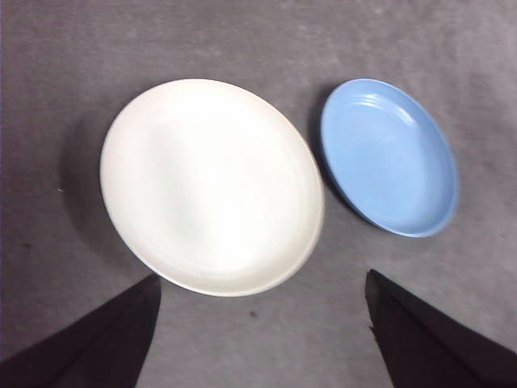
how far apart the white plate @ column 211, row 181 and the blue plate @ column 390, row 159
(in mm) 241
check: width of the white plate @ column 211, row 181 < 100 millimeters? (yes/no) no
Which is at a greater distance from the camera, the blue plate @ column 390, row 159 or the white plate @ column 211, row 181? blue plate
